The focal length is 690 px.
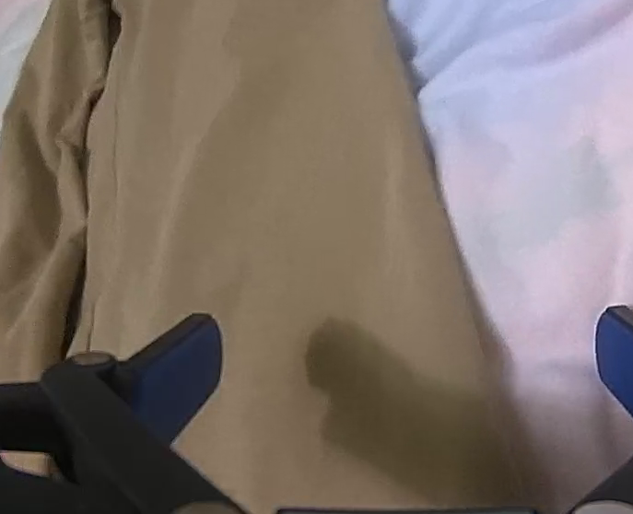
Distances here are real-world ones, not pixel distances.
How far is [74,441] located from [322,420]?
115 mm

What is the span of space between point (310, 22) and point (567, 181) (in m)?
0.12

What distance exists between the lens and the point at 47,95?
38.1 cm

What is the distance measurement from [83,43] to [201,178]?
193 mm

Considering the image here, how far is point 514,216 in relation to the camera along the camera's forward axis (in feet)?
0.55

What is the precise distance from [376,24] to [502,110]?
0.06 metres

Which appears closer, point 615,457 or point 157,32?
point 615,457

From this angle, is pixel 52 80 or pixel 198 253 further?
pixel 52 80

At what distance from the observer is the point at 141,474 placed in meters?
0.07

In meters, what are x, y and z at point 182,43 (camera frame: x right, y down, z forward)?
(-0.063, -0.096, 0.301)

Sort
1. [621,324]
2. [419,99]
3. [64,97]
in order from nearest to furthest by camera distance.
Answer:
1. [621,324]
2. [419,99]
3. [64,97]

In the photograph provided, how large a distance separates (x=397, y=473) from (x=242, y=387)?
60mm

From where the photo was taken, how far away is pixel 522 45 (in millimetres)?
176

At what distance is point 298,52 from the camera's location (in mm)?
238

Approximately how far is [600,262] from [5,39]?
57.2 centimetres

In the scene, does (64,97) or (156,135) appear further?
(64,97)

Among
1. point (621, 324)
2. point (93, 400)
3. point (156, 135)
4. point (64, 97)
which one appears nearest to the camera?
point (93, 400)

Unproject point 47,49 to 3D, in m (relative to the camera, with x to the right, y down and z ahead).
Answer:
(-0.181, -0.130, 0.410)

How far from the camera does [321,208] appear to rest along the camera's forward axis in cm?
20.9

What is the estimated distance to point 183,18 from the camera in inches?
12.21

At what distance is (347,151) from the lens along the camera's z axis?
208mm

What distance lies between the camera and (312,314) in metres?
0.20

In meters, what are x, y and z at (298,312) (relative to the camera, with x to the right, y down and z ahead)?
(-0.005, 0.016, 0.202)
